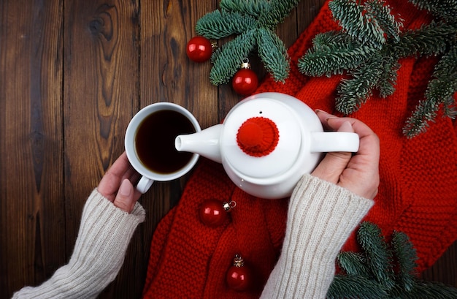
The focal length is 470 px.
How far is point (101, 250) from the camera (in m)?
0.621
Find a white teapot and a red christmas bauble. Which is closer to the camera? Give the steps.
White teapot: at (268, 143), depth ≈ 49.1 cm
Red christmas bauble: at (239, 275), depth ≈ 64.7 cm
Depths: 49.1 < 64.7
Closer to the camera: white teapot
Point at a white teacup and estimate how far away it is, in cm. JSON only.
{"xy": [159, 143], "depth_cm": 65.6}
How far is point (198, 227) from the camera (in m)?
0.672
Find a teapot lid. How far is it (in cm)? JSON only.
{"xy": [261, 138], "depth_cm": 48.3}
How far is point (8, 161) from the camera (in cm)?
71.3
